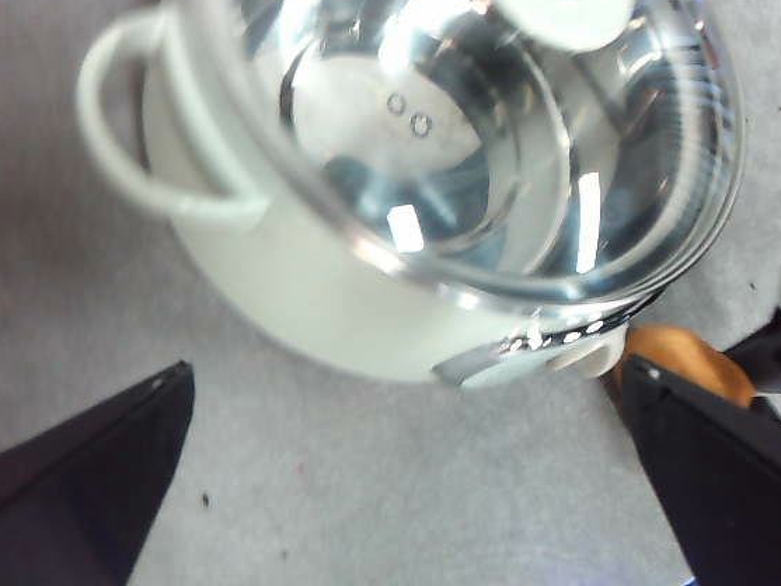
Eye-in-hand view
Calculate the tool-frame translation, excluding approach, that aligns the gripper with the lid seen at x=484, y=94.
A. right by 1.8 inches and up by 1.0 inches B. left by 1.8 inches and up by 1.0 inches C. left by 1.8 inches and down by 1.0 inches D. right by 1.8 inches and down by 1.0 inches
A
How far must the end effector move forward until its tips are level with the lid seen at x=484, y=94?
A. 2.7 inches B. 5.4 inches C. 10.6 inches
C
